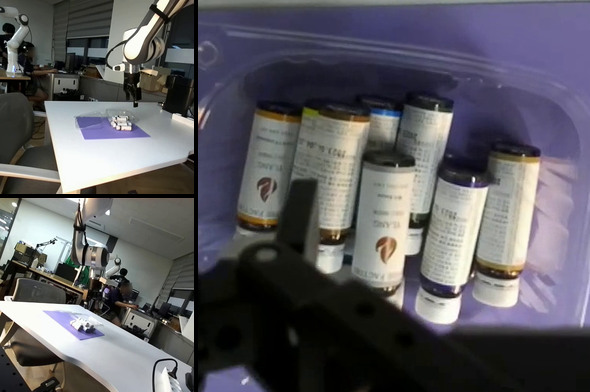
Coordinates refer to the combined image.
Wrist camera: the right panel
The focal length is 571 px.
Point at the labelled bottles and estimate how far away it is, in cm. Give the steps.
Pixel: (383, 221)
Endpoints: (356, 221), (408, 226)
Size in pixels = sqrt((408 - 356)**2 + (226 - 221)**2) = 52 px
Actual size ~ 2.4 cm
Distance = focal length * actual size / size in pixels = 571 * 2.4 / 52 = 26.4 cm
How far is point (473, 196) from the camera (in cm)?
26.6
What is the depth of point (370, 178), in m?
0.26
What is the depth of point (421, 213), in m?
0.28
